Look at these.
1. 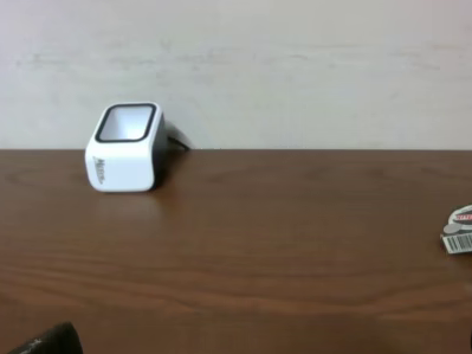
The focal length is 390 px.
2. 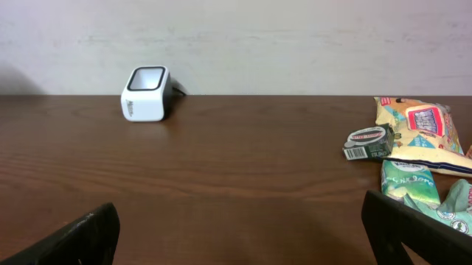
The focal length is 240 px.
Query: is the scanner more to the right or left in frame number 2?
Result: Left.
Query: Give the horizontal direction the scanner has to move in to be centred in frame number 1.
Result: Right.
